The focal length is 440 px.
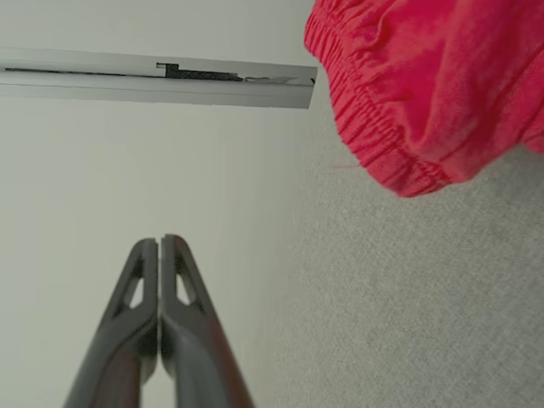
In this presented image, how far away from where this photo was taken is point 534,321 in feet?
0.586

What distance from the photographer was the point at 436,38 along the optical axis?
0.472 feet

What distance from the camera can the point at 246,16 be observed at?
0.655 metres

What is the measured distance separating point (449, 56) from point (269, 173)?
2.143ft

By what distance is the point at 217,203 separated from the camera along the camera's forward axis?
0.787 meters

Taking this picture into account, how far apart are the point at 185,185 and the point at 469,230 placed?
59.5cm

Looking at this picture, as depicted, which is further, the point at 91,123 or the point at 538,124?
the point at 91,123

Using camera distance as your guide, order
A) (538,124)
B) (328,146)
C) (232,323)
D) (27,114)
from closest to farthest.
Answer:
(538,124)
(328,146)
(27,114)
(232,323)

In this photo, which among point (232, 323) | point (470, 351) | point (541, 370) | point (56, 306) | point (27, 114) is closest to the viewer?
point (541, 370)

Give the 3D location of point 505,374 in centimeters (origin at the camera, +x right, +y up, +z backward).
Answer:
(8.6, -6.5, -18.8)

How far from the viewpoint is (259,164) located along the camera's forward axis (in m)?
0.769

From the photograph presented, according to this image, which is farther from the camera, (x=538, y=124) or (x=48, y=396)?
(x=48, y=396)

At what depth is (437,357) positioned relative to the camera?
222 mm

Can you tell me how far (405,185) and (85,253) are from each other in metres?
0.730

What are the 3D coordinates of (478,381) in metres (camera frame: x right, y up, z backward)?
(0.081, -0.073, -0.200)

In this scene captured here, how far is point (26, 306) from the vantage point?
79.2 cm

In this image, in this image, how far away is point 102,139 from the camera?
681 millimetres

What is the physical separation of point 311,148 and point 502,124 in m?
0.276

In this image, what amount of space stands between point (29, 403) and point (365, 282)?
0.969 m

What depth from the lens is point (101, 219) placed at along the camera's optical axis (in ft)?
2.446

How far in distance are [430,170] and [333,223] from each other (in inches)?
7.18

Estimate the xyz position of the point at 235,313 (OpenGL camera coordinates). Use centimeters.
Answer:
(-7.7, -22.8, -91.1)

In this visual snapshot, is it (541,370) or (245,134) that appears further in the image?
(245,134)
